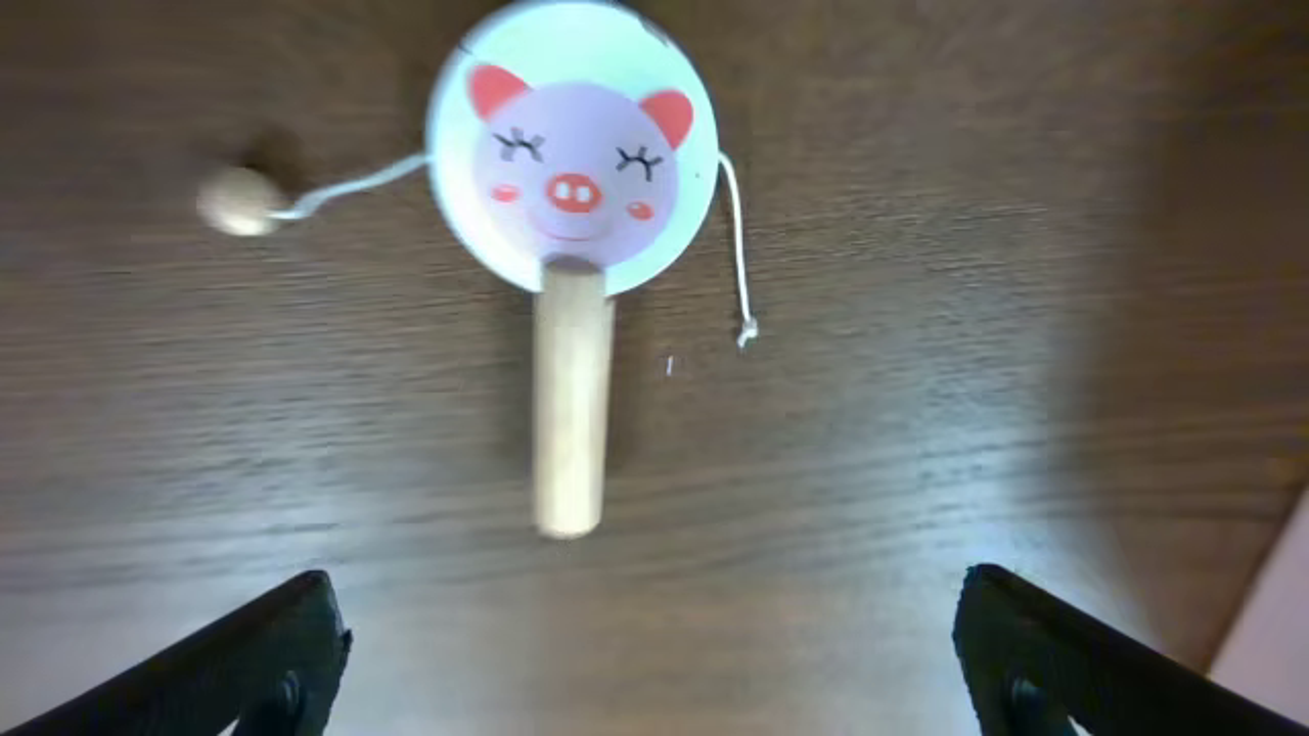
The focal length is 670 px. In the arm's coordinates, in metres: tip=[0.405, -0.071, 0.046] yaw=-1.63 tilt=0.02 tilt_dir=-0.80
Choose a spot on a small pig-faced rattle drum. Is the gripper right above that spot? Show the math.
Small pig-faced rattle drum: pixel (569, 160)
Going straight down, the gripper lands at: (650, 395)
Gap right in the image ~ -0.015 m
Gap up in the image ~ 0.053 m
Image right, in the arm's axes = (cos(yaw), sin(yaw)) = (cos(-1.63), sin(-1.63)) = (-0.059, -0.998)
Image up, in the arm's axes = (-sin(yaw), cos(yaw)) = (0.998, -0.059)
Move = gap right * image right + gap up * image up = -0.015 * (-0.059, -0.998) + 0.053 * (0.998, -0.059) = (0.054, 0.012) m
New position = tip + move = (0.405, -0.071) + (0.054, 0.012) = (0.459, -0.059) m
Length of the move = sqrt(0.054**2 + 0.012**2) = 0.055 m
Lined up (within 0.02 m)? 0.055 >= 0.02, so no
